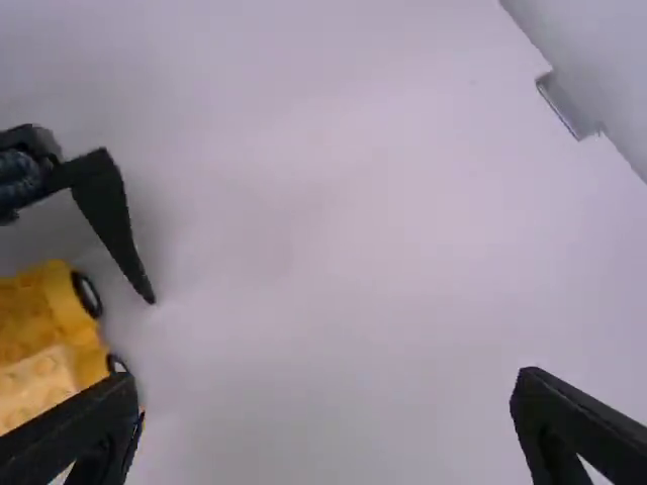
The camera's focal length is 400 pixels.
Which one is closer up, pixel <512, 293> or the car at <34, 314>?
The car at <34, 314>.
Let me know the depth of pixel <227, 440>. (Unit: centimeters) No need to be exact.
21 centimetres.
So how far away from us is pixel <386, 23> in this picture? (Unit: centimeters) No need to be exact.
33 centimetres.
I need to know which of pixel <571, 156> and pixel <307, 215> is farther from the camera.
Pixel <571, 156>.
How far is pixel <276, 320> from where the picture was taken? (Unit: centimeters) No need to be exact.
24 centimetres.
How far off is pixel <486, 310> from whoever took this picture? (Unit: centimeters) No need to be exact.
27 centimetres.
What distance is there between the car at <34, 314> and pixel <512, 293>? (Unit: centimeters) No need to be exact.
28 centimetres.
